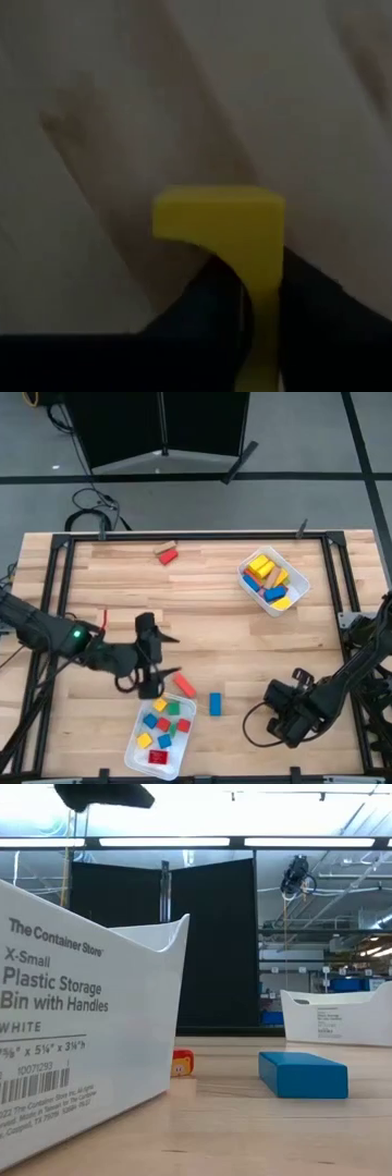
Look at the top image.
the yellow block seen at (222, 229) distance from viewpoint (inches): 3.2
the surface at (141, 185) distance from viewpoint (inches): 4.4
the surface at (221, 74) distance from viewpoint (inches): 4.2
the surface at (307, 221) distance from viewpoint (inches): 4.3
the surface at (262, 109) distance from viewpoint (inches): 4.3
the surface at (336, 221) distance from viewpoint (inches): 4.3
